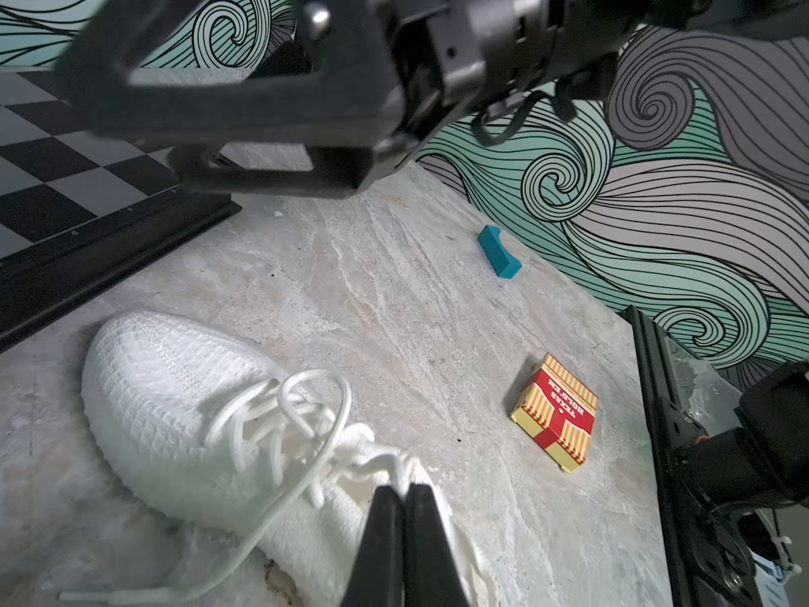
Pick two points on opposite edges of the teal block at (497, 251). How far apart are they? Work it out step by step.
Actual size ≈ 8.1 cm
Edge pixels: (483, 228), (513, 276)
Apparent size = √((513 - 483)² + (276 - 228)²) = 57 px
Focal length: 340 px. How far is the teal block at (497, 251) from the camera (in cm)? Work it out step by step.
Distance from the camera = focal length · actual size / apparent size = 340 · 8.1 / 57 = 48.3 cm
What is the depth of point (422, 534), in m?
0.07
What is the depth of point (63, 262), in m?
0.18
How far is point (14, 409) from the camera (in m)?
0.17
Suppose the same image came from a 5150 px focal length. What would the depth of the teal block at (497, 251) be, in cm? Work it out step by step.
Distance from the camera = focal length · actual size / apparent size = 5150 · 8.1 / 57 = 731.8 cm
